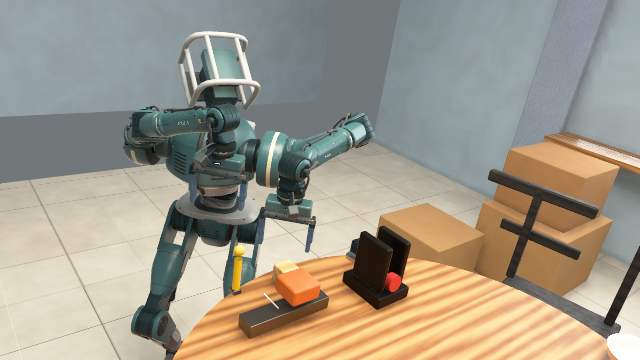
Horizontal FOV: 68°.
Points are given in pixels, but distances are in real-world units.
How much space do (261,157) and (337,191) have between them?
8.652 feet

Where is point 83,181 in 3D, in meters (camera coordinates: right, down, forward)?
(-1.769, 0.011, 3.526)

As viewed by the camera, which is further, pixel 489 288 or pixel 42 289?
pixel 42 289

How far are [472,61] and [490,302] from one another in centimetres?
333.9

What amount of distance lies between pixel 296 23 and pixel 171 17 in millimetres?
1686

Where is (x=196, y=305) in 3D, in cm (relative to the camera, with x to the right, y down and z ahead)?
(-64.1, 65.1, 244.5)

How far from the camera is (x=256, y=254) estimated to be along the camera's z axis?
173.2 cm

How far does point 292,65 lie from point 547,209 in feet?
14.141

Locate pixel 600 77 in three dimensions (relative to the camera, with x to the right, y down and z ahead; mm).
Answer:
(2114, -772, 3551)

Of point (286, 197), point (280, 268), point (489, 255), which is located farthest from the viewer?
point (489, 255)

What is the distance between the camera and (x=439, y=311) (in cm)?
141.1

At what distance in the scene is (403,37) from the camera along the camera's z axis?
4.932 m

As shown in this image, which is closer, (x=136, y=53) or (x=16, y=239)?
(x=16, y=239)

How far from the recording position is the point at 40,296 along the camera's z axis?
7.667 ft

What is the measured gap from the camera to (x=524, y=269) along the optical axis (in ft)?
9.475

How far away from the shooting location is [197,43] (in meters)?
5.421

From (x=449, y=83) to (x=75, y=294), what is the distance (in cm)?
365.2

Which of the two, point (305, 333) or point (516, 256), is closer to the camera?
point (305, 333)

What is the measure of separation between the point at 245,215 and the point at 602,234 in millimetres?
2495

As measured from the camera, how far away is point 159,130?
3.807ft

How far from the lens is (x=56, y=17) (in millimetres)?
4458

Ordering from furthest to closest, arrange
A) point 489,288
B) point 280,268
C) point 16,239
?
1. point 16,239
2. point 489,288
3. point 280,268

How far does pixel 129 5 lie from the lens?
481.4 cm
